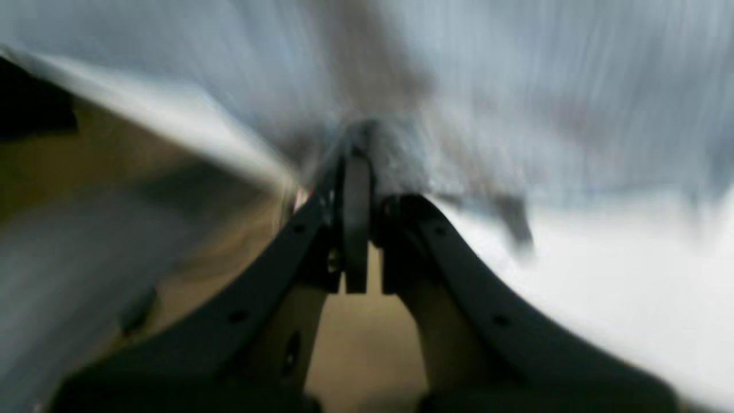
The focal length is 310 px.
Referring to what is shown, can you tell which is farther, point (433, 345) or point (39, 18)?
point (39, 18)

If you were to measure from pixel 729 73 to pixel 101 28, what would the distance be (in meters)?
0.303

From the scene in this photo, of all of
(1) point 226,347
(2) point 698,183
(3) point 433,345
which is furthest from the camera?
(2) point 698,183

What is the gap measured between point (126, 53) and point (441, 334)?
19.3 centimetres

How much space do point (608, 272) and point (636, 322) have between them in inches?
1.78

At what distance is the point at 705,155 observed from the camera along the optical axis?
151 millimetres

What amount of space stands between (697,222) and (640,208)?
34 mm

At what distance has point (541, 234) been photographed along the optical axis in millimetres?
178

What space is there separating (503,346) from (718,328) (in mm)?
251

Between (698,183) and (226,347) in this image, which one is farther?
(698,183)

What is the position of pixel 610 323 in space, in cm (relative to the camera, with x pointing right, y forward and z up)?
(15.6, 20.2, -7.5)

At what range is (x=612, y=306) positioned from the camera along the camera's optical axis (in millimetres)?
197

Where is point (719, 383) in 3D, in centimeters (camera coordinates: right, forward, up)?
(24.0, 20.9, -12.1)

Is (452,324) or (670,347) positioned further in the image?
(670,347)

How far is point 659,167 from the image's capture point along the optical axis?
15.5cm

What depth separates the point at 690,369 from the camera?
8.17 inches

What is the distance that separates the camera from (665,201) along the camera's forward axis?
0.540 feet

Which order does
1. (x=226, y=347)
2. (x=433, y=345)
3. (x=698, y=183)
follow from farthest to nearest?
(x=698, y=183)
(x=433, y=345)
(x=226, y=347)

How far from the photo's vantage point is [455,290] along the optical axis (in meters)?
0.062

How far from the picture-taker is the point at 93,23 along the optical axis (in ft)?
0.541

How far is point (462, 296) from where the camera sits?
6.1 cm

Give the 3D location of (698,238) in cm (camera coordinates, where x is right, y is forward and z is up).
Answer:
(18.3, 17.2, -1.7)

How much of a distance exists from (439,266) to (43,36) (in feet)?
0.812
